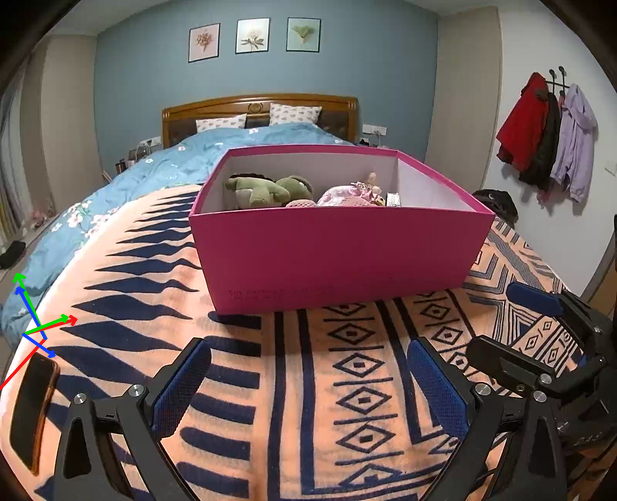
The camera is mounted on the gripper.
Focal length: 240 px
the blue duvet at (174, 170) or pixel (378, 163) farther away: blue duvet at (174, 170)
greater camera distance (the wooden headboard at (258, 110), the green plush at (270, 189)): wooden headboard
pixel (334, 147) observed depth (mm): 336
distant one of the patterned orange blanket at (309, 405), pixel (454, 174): pixel (454, 174)
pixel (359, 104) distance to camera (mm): 1713
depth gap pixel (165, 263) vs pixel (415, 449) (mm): 137
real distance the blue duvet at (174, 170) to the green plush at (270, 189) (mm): 994
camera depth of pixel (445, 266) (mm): 220
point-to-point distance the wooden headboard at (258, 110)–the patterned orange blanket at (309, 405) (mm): 2118
